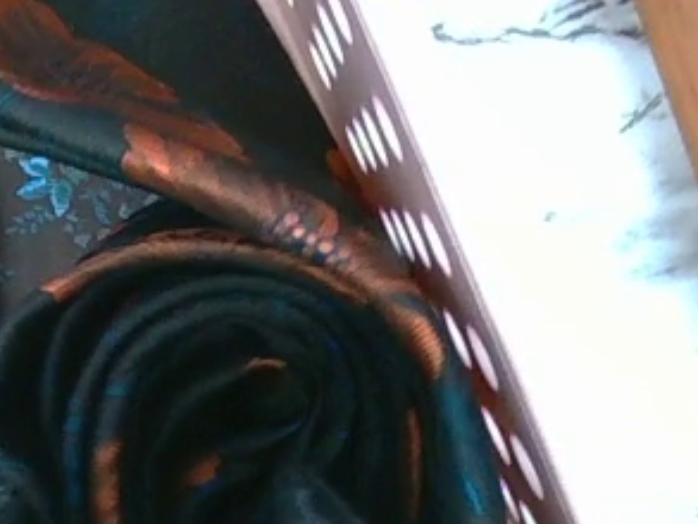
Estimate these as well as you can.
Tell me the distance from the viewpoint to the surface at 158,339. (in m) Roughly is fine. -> 0.12m.
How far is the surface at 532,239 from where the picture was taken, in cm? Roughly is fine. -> 19cm.
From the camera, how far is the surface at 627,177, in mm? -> 185mm.
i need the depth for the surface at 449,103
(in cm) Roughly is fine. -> 18cm.
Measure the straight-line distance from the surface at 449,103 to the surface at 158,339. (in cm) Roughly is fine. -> 8cm.
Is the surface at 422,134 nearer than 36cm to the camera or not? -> Yes.
